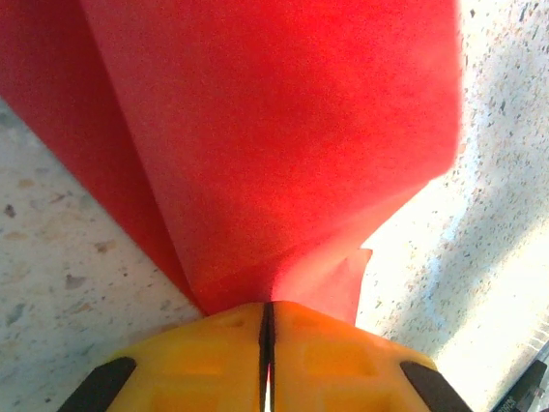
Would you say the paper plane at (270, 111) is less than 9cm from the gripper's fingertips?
Yes.

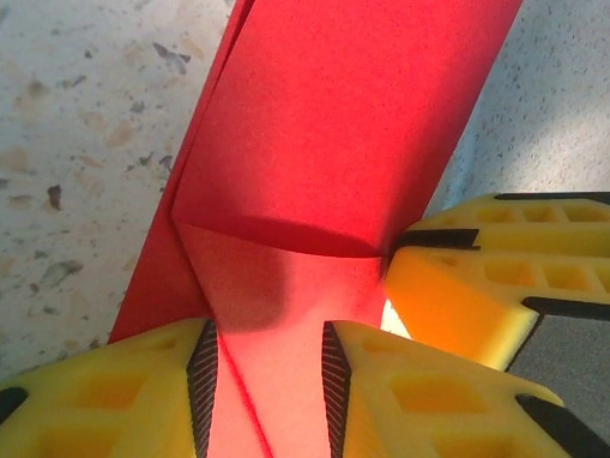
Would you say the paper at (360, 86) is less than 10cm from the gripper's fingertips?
Yes.

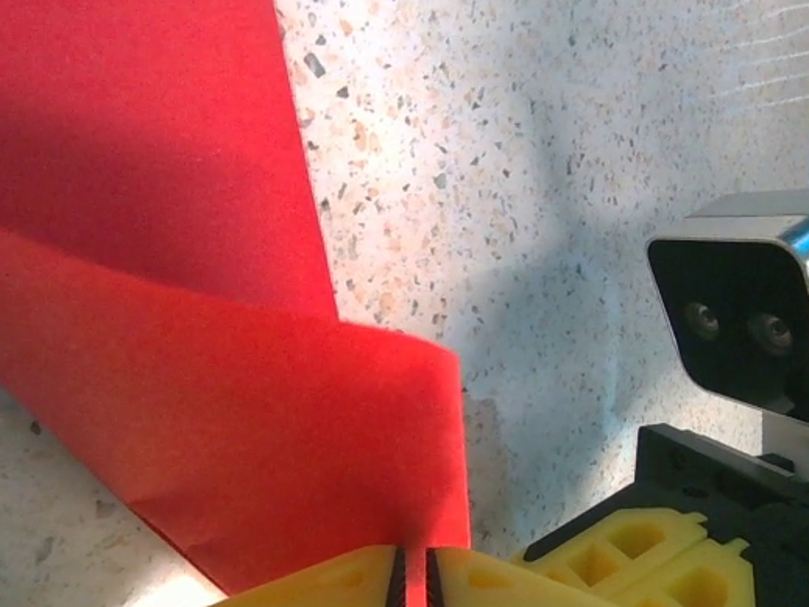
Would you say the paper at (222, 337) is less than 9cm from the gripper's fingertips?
Yes.

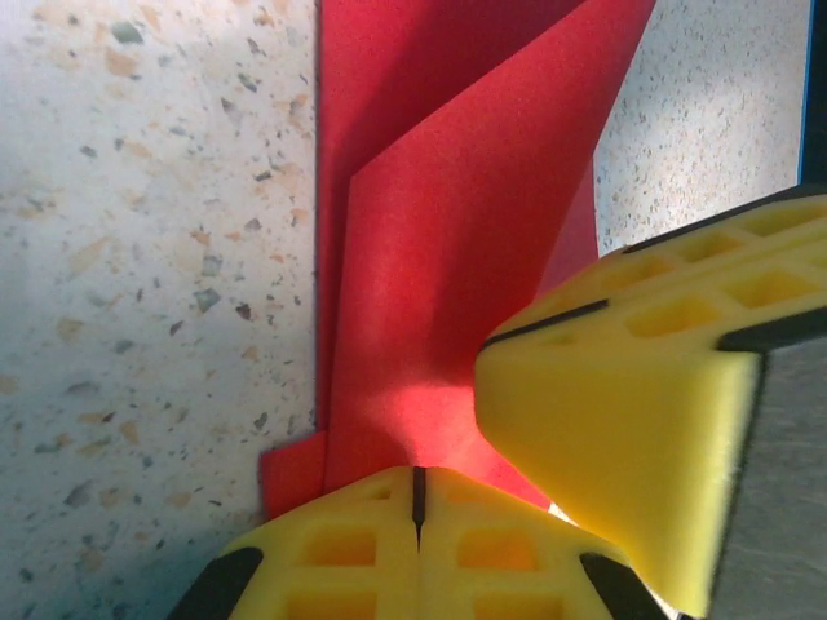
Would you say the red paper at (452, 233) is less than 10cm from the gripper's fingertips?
Yes.

